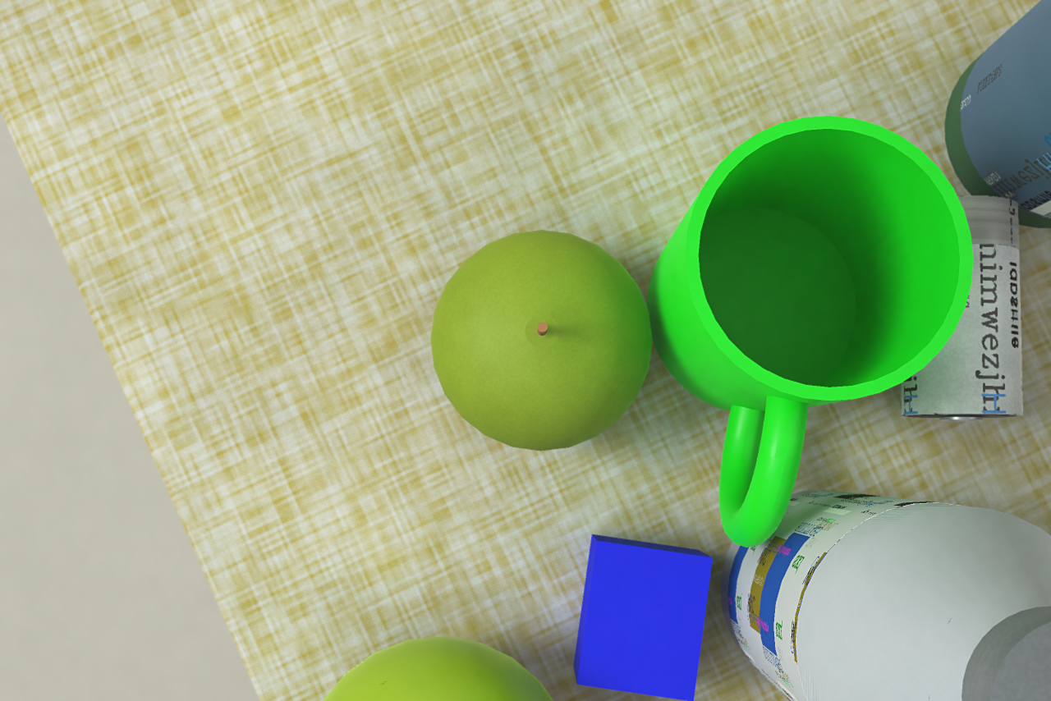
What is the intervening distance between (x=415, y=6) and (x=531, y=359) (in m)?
0.132

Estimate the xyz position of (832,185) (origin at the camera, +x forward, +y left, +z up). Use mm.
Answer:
(343, -81, 44)

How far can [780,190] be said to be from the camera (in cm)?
36.1

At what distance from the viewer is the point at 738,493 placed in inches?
13.65

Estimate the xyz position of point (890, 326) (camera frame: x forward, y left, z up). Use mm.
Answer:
(341, -96, 6)

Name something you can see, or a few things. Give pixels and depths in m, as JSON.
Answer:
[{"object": "mug", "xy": [805, 292], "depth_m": 0.386}]

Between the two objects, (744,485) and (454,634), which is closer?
(744,485)

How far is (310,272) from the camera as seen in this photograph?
0.391 metres

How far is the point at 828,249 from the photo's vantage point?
1.269 ft

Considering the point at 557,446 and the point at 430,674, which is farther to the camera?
the point at 557,446

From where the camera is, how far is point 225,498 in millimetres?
386

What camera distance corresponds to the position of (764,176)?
0.341 meters

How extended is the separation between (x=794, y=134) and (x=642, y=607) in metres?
0.136

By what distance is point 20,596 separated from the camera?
3.285 feet

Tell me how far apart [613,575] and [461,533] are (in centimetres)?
5.4

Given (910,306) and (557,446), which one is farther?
(557,446)

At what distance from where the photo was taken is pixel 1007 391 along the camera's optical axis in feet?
1.169

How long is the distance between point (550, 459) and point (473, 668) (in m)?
0.076
